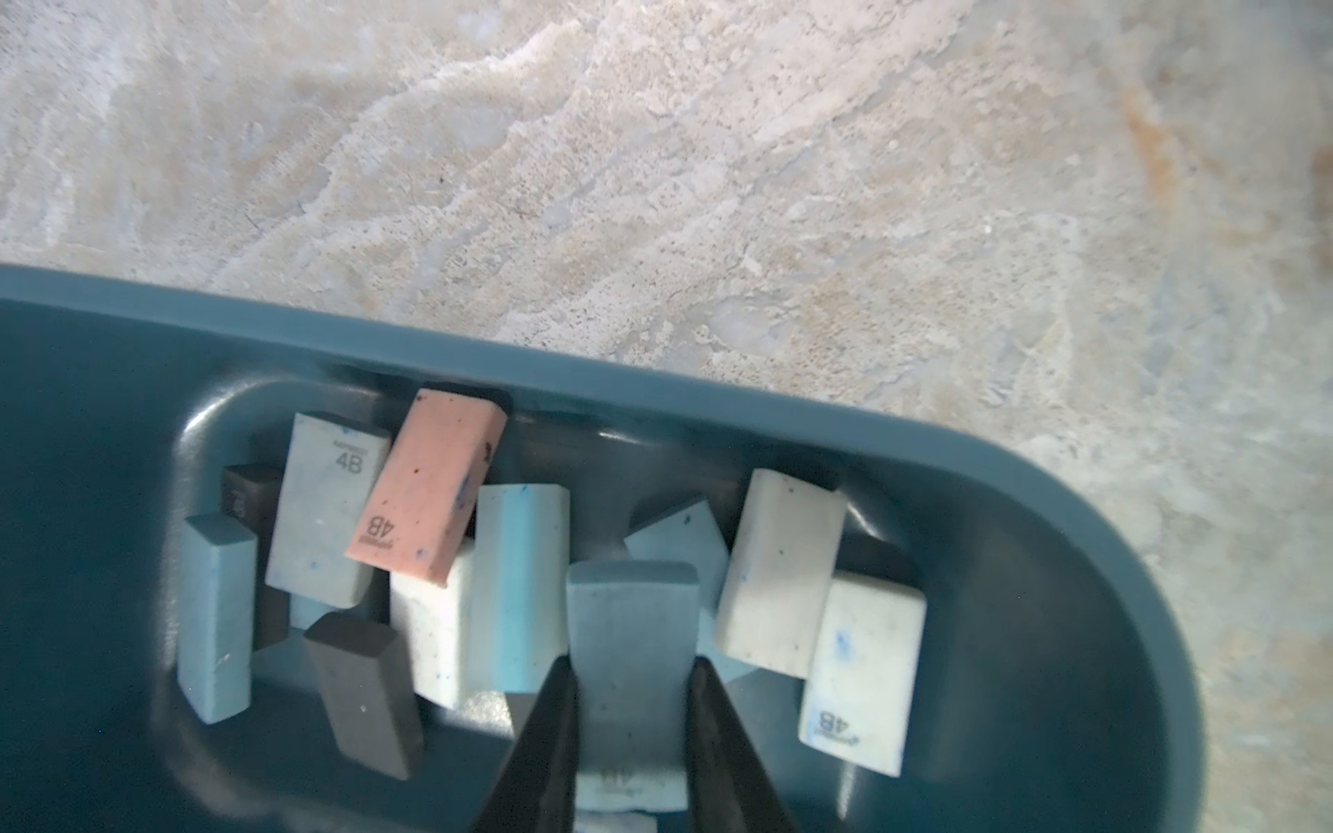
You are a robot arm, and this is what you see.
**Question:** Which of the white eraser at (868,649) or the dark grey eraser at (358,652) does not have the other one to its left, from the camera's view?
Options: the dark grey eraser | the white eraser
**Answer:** the dark grey eraser

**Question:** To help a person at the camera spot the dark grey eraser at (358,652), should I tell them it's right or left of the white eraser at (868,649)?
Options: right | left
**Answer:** left

